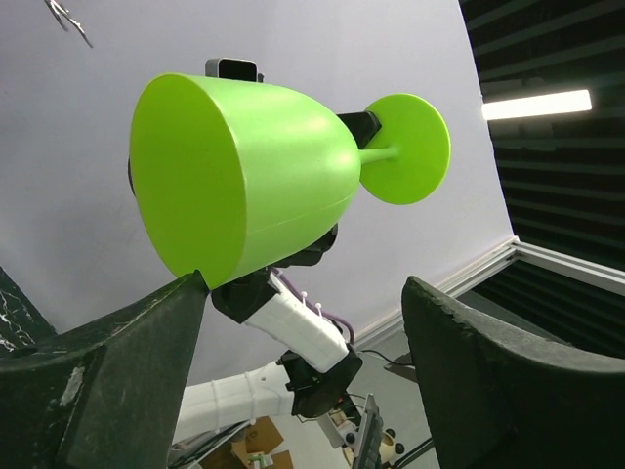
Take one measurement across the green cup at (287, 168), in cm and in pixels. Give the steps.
True size ≈ 8.1 cm
Edges: (279, 259), (294, 91)
Size in the image = sqrt((294 - 279)^2 + (259 - 91)^2) = 169 px
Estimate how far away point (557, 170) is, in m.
2.391
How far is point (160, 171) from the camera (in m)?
0.171
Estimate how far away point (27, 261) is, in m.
0.658
